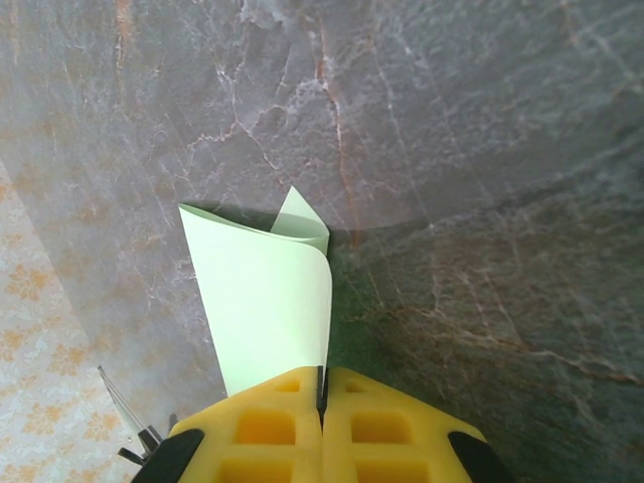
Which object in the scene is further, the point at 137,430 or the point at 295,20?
the point at 137,430

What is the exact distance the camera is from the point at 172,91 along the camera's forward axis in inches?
4.44

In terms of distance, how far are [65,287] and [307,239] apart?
0.572m

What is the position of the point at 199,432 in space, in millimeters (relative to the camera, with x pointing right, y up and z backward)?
(-20, -31, -63)

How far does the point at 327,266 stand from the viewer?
90mm

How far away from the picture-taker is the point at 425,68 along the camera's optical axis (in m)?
0.057

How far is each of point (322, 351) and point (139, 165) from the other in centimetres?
10.6

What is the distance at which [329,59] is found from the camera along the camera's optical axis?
0.225 ft

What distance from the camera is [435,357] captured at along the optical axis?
78 mm

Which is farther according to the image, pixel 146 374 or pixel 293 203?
pixel 146 374

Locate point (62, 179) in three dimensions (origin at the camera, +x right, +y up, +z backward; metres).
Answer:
(-0.185, 0.041, -0.274)

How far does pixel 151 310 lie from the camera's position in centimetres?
23.2

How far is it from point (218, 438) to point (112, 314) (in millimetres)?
331

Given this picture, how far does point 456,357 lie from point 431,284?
1.5cm

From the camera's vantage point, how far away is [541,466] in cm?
6.9

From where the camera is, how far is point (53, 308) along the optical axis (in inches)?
24.32

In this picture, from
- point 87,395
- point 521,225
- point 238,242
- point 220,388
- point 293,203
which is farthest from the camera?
point 87,395

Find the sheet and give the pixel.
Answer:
(268,301)
